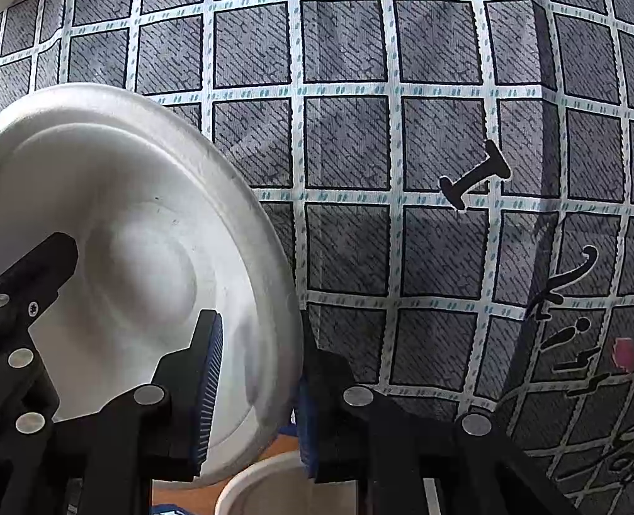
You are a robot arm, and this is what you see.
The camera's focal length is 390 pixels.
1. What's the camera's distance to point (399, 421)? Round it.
3 in
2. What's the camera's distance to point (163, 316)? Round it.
6 in
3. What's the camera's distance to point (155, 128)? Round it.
3 in
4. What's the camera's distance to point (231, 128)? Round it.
5 in
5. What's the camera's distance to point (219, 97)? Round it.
5 in
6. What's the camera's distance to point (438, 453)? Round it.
3 in
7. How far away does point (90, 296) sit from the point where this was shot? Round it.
6 in
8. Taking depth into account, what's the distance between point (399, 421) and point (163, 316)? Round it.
4 in
